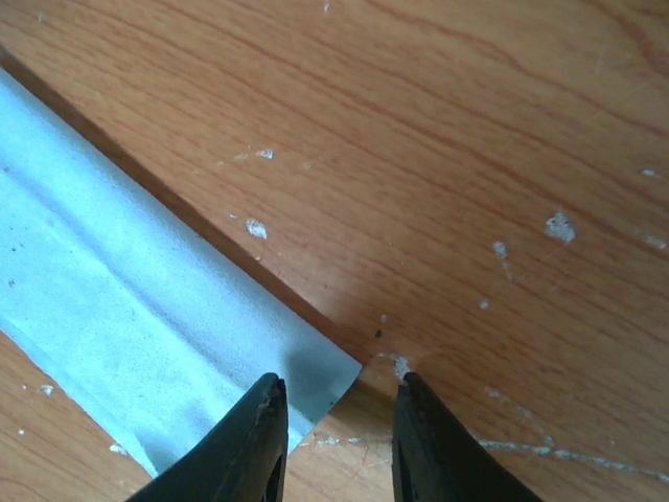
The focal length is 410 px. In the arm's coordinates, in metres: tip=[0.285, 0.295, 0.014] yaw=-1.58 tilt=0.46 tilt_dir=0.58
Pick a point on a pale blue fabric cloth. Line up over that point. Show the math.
Pale blue fabric cloth: pixel (154, 332)
Spot straight below the gripper: (344, 382)
Gap right in the image: about -0.053 m
Gap up in the image: about 0.009 m
Image right, in the arm's axes = (cos(yaw), sin(yaw)) = (cos(-1.58), sin(-1.58)) = (-0.009, -1.000)
Image up, in the arm's axes = (-sin(yaw), cos(yaw)) = (1.000, -0.009)
Move = gap right * image right + gap up * image up = -0.053 * (-0.009, -1.000) + 0.009 * (1.000, -0.009) = (0.009, 0.053) m
Target = tip + move = (0.285, 0.295) + (0.009, 0.053) = (0.294, 0.348) m
Distance to move = sqrt(0.009^2 + 0.053^2) = 0.054 m
Lined up before the move (within 0.02 m)? 0.054 >= 0.02, so no
